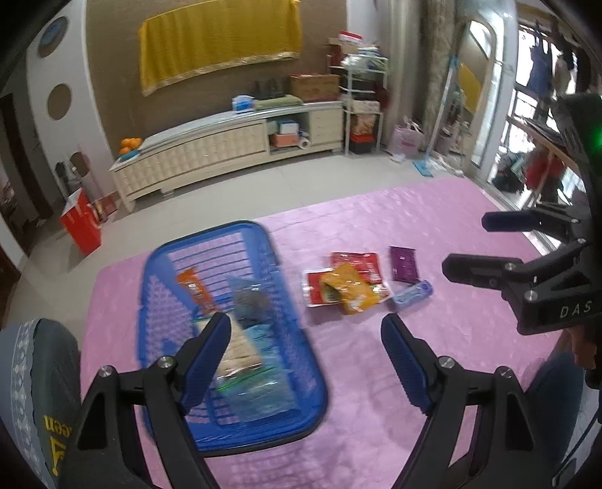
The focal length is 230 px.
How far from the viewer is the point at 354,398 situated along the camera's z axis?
9.75 inches

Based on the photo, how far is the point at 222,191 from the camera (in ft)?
4.42

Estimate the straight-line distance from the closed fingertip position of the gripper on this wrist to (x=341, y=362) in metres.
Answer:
0.20

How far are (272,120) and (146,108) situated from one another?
97.0 cm

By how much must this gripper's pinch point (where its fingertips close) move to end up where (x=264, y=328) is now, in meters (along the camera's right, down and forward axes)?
(-0.053, 0.068, 0.164)

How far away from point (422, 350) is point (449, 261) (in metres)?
0.07

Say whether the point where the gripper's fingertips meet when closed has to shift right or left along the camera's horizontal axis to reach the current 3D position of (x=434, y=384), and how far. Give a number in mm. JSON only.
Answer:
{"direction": "right", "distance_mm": 45}

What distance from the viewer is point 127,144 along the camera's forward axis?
1056mm

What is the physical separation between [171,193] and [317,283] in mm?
1466

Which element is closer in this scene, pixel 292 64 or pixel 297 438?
pixel 297 438

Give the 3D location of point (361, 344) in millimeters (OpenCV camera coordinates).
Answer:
(80, 130, 300)

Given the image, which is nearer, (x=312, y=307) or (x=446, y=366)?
(x=446, y=366)

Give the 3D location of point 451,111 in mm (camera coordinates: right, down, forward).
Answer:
(1489, -1428, 1654)

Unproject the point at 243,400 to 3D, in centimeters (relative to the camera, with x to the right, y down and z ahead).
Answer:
(-6.7, 16.4, 20.9)

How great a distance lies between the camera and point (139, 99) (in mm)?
1048

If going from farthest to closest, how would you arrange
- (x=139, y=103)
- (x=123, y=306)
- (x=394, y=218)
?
1. (x=139, y=103)
2. (x=394, y=218)
3. (x=123, y=306)

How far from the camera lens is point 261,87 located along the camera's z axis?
1.32 m

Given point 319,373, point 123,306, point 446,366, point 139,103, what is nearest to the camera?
point 446,366

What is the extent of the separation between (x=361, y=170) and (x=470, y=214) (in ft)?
3.61

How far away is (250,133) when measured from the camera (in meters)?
1.31

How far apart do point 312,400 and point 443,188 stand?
25.14 inches

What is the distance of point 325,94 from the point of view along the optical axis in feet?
4.37

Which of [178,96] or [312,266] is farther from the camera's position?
[178,96]

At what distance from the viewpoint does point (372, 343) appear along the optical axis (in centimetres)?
30.0

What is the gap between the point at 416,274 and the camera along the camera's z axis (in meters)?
0.37

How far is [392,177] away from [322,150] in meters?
0.56

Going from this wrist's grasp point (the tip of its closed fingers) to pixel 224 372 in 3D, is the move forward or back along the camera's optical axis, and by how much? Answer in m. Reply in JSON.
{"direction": "forward", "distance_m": 0.088}
